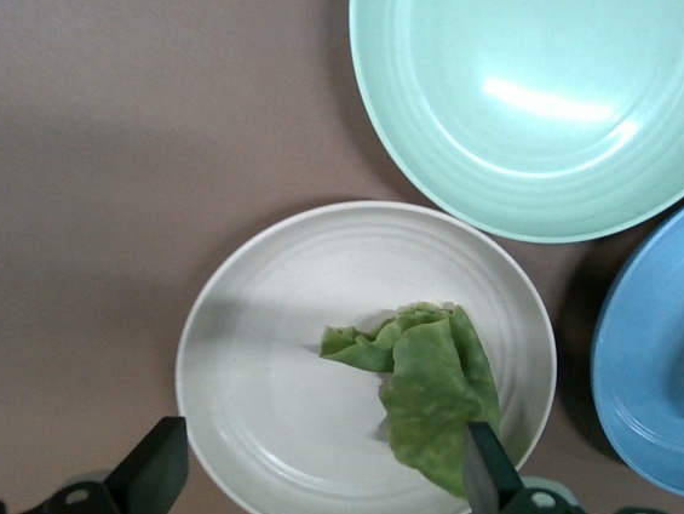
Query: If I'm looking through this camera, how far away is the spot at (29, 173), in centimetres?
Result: 23.8
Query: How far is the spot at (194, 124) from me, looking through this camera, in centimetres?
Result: 23.4
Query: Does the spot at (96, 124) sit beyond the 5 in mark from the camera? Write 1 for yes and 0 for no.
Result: 1
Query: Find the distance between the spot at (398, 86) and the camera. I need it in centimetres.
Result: 21.8
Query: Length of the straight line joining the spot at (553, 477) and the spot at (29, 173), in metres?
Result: 0.346
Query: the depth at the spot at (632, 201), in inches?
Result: 8.9
